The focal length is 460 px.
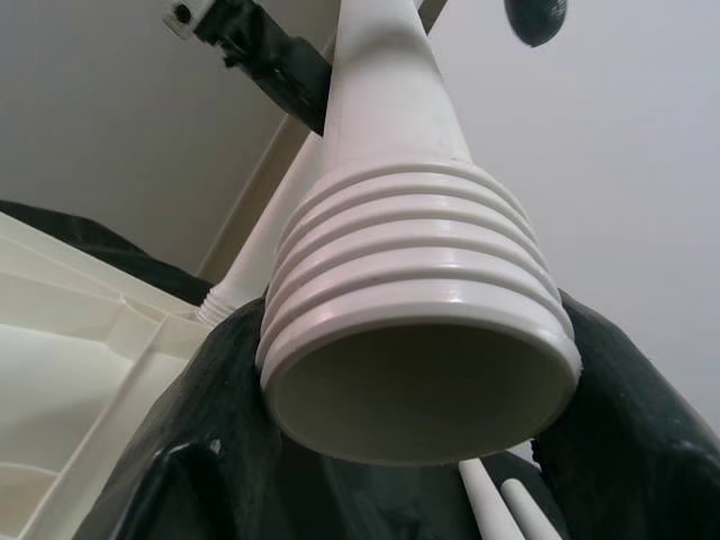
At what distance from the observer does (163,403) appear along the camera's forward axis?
0.06 m

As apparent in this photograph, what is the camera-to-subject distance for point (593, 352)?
0.07 meters

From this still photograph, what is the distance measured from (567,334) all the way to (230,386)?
0.05 meters

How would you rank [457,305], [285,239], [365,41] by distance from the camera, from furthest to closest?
[365,41] > [285,239] > [457,305]

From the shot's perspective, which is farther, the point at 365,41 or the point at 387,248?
the point at 365,41

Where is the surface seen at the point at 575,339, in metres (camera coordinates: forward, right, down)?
(0.067, 0.032, 0.011)

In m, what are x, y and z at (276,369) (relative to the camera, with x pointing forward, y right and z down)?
(0.062, -0.011, 0.014)

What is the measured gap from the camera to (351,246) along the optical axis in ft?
0.20

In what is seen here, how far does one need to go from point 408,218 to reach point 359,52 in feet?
0.32

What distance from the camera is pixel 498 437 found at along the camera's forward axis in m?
0.07

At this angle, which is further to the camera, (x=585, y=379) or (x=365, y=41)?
(x=365, y=41)

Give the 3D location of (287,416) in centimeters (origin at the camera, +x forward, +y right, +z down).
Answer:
(7.0, -1.1, 2.3)

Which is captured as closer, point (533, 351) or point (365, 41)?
point (533, 351)

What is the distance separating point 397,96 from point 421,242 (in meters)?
0.06

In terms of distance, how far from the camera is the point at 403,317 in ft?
0.18

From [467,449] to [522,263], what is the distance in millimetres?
34

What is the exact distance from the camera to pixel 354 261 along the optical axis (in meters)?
0.06

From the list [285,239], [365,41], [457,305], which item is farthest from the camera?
[365,41]

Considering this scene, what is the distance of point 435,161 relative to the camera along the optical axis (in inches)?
2.65

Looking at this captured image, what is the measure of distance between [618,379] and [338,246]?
4.2cm

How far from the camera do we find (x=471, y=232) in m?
0.06

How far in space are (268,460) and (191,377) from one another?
1.9cm

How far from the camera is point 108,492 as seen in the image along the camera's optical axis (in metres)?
0.06
